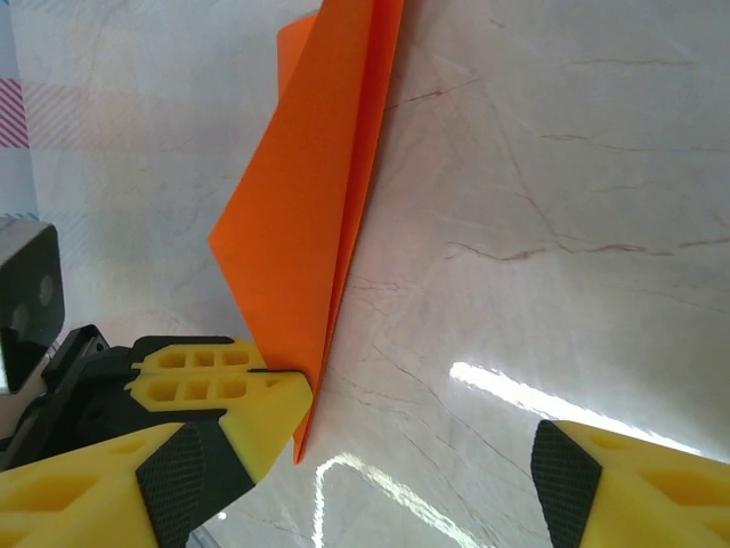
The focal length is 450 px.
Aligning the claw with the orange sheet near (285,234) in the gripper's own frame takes 1.1 inches to the left and 0.7 inches up.
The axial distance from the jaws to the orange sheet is 2.9 inches.
